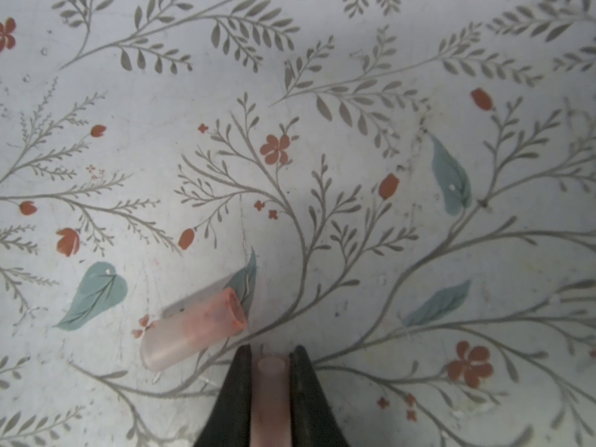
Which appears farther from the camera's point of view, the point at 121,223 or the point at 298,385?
the point at 121,223

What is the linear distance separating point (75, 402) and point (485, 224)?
0.176 m

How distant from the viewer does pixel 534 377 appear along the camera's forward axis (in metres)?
0.100

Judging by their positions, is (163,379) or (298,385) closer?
(298,385)

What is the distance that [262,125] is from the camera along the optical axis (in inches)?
4.11

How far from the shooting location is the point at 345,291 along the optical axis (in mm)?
100

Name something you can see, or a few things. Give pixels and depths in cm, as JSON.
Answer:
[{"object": "pale pink pen cap", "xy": [270, 387], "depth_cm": 8.8}]

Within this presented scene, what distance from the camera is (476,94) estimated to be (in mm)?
108

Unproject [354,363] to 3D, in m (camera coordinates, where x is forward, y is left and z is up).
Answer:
(0.098, -0.021, -0.049)

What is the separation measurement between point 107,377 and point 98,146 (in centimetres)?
9.1

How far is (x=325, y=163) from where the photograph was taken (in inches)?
4.09

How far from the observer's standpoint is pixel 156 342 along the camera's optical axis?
0.092m

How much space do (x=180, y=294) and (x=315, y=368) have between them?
60mm

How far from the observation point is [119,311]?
0.097 m

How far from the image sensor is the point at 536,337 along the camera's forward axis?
101 millimetres

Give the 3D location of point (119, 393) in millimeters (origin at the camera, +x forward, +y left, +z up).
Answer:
(94, 72, -63)

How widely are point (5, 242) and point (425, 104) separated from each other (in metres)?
0.187
